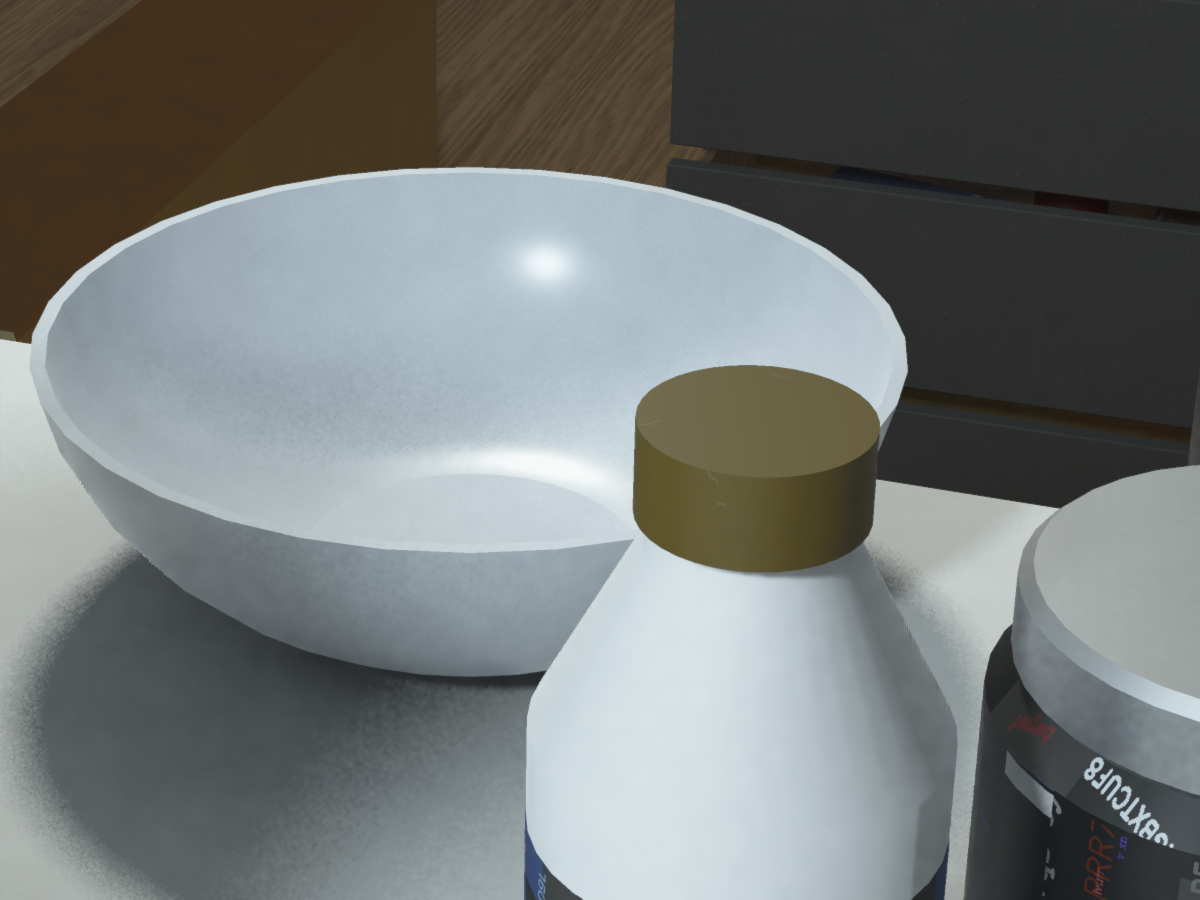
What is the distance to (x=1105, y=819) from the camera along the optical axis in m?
0.403

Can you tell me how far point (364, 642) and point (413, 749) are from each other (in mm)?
28

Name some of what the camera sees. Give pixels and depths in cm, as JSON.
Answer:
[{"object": "bottle", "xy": [743, 672], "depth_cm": 36.9}]

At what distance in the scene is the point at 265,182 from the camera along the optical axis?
2298 millimetres

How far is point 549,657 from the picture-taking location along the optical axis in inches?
21.94

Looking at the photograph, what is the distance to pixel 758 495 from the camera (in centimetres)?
36.1

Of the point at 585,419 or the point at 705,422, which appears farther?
the point at 585,419

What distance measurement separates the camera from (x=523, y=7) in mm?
3113

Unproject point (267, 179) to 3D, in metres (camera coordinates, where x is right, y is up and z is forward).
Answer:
(-0.251, 0.204, 2.301)

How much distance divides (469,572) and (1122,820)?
15.9cm

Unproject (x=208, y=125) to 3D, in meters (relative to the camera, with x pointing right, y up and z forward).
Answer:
(-0.289, 0.239, 2.245)

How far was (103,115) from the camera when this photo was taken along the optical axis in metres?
2.258

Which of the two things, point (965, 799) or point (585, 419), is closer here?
point (965, 799)

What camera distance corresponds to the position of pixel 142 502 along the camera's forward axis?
547mm

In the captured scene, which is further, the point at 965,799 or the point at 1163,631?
the point at 965,799

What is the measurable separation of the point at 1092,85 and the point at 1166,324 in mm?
144

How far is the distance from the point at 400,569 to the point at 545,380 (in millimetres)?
148

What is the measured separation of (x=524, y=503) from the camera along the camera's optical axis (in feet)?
2.113
